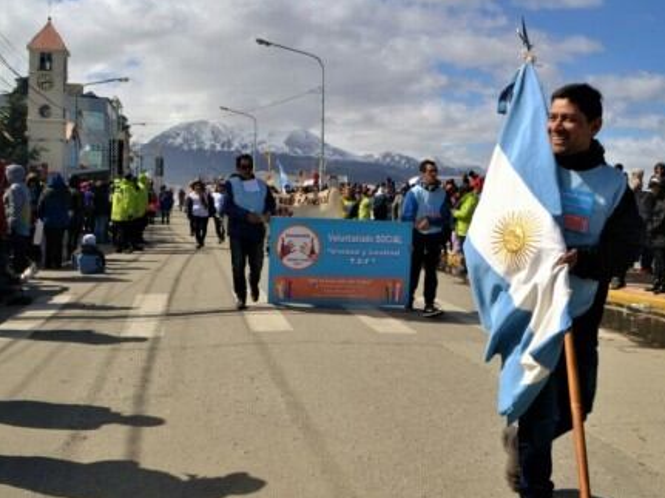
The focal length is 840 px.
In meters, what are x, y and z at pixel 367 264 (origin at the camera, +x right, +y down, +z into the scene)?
(0.46, 0.20, 10.89)

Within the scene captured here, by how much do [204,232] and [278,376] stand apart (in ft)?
58.1

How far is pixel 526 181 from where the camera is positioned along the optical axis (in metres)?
3.67

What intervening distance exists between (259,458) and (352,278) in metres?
6.25

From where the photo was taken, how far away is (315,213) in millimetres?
19233

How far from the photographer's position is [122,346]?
7.99 meters

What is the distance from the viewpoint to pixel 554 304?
3492 mm

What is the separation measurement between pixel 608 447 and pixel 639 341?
4.62 metres

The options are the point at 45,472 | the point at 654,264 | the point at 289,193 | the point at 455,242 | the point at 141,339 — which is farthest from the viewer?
the point at 289,193

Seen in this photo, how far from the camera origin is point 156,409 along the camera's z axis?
570 cm

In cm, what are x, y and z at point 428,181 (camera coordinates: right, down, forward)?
(117, -83, 1031)

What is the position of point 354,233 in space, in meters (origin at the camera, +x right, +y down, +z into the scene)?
(0.28, -0.20, 10.92)

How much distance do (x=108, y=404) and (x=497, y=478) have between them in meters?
2.76

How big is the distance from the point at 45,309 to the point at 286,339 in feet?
12.7

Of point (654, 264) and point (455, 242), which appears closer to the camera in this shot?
point (654, 264)

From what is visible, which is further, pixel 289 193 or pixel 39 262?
pixel 289 193

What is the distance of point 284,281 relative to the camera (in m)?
10.8

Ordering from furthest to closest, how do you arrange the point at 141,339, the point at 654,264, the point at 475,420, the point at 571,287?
1. the point at 654,264
2. the point at 141,339
3. the point at 475,420
4. the point at 571,287

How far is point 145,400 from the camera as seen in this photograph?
19.5ft

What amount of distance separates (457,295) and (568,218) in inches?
375

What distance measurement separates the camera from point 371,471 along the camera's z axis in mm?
4551

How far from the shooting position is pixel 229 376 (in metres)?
6.67

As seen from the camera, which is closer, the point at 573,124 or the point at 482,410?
the point at 573,124
